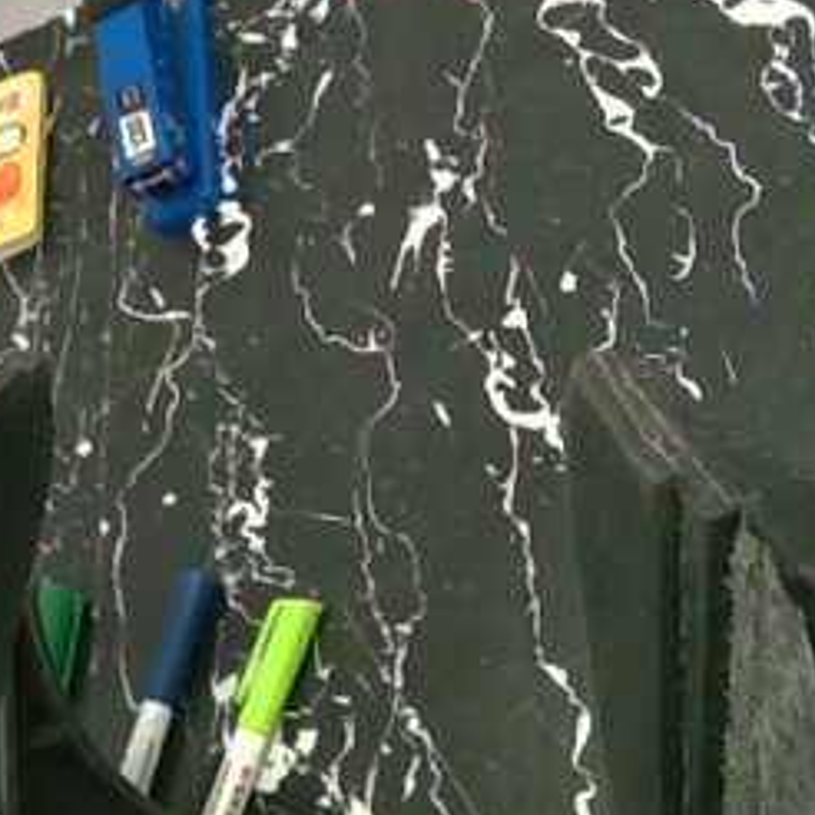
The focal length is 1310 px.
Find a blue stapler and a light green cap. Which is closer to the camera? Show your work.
Blue stapler: at (150, 18), depth ≈ 54.3 cm
Light green cap: at (289, 624), depth ≈ 38.9 cm
Comparison: 38.9 < 54.3
Closer to the camera: light green cap
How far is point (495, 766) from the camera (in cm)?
35.0
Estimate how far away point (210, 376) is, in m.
0.47
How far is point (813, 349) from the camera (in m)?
0.38
